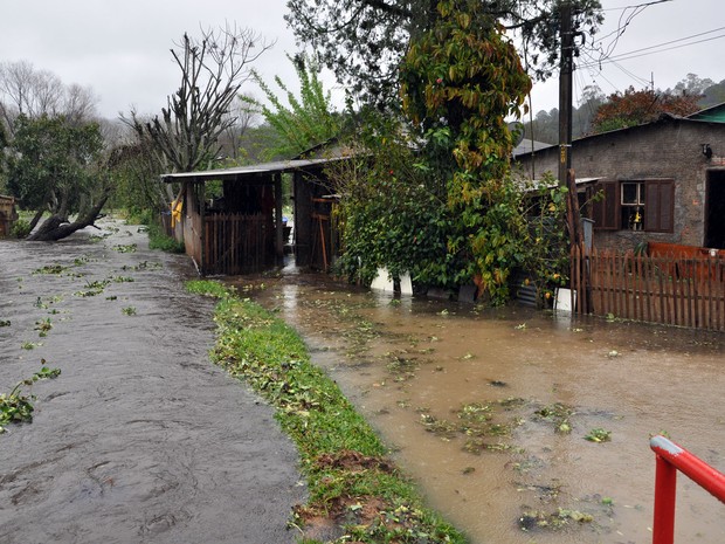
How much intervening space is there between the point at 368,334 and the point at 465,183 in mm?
3704

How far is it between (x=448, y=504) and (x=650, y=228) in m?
14.1

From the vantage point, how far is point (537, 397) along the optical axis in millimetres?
7133

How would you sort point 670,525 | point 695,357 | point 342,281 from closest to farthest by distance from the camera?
point 670,525, point 695,357, point 342,281

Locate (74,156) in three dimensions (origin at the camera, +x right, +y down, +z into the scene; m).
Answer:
(-14.63, -5.87, 34.88)

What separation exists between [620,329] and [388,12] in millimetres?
9107

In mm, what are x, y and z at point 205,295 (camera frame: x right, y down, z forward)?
(-3279, 488, 14328)

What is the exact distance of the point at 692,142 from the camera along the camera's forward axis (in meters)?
15.8

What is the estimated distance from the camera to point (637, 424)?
6.28 meters

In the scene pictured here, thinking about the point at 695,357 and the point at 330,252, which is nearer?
the point at 695,357

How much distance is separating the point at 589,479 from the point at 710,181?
42.6ft

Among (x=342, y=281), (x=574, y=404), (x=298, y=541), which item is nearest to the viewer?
(x=298, y=541)

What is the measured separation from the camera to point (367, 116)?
14.1 meters

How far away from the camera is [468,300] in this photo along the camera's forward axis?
1316 centimetres

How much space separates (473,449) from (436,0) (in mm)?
10085

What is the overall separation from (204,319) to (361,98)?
781 cm

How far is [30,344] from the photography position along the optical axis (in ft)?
32.0

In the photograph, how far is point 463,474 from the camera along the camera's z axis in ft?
17.2

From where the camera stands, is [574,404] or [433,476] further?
[574,404]

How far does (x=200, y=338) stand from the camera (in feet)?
33.7

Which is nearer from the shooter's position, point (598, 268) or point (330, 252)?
point (598, 268)

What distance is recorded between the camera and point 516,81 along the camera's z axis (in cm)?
1261

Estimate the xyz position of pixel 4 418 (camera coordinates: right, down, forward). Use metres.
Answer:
(-3.42, 1.40, 6.57)
